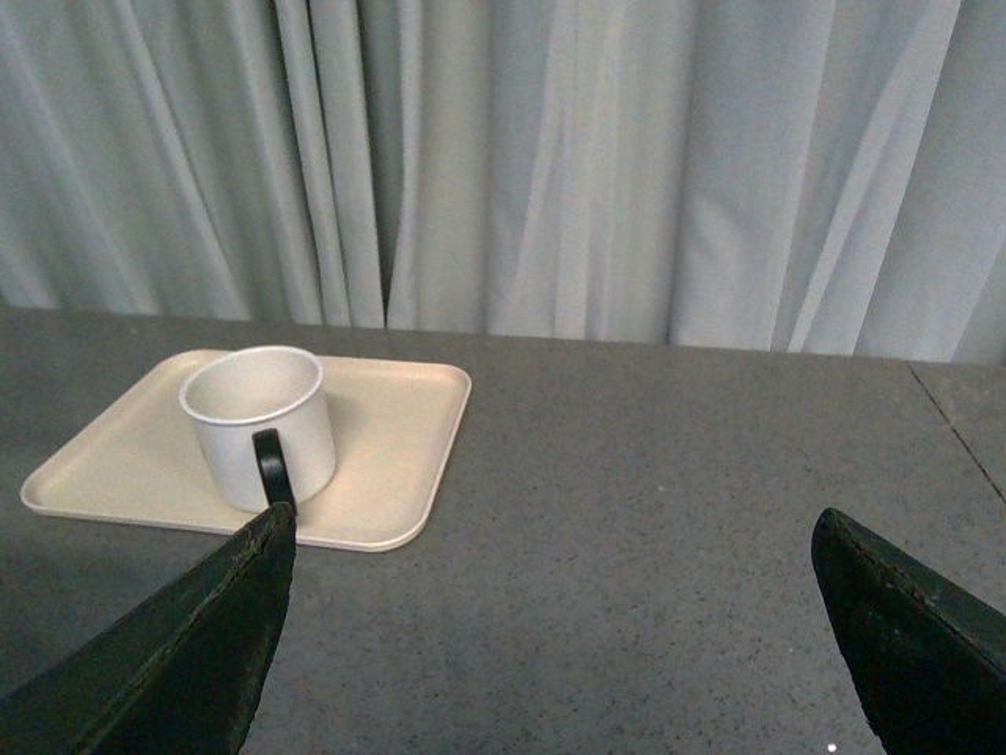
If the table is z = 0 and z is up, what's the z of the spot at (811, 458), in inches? 0.0
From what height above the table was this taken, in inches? 12.5
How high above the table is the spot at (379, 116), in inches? 8.6
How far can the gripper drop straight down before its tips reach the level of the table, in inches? 9.6
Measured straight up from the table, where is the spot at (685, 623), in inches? 0.0
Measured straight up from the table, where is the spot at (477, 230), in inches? 4.4
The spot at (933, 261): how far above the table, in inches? 4.3
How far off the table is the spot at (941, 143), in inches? 8.2
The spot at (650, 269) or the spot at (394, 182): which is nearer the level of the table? spot at (650, 269)
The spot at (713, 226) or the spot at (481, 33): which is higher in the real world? spot at (481, 33)
